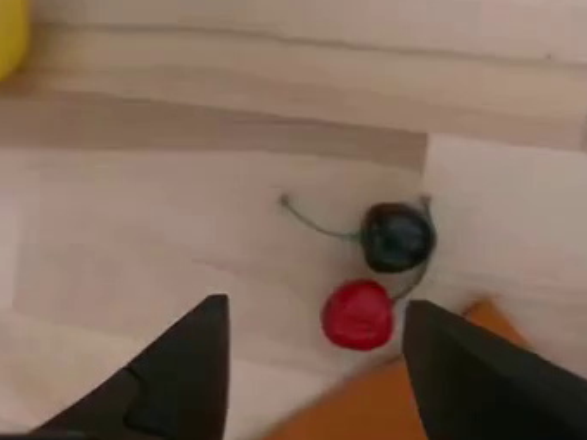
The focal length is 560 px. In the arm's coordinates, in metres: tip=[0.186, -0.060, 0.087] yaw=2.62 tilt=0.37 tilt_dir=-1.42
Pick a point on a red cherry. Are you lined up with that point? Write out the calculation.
Red cherry: at (358, 323)
Spot straight below the gripper: (349, 256)
Gap right in the picture ≈ 0.005 m
Gap up in the picture ≈ -0.020 m
Picture right, in the arm's axes = (cos(yaw), sin(yaw)) = (cos(2.62), sin(2.62)) = (-0.867, 0.498)
Picture up, in the arm's axes = (-sin(yaw), cos(yaw)) = (-0.498, -0.867)
Move = gap right × picture right + gap up × picture up = 0.005 × (-0.867, 0.498) + (-0.020) × (-0.498, -0.867) = (0.006, 0.020) m
Target = tip + move = (0.186, -0.060) + (0.006, 0.020) = (0.192, -0.040) m
Distance to move = √(0.006² + 0.020²) = 0.021 m
Lined up (within 0.02 m)? 0.021 ≥ 0.02, so no
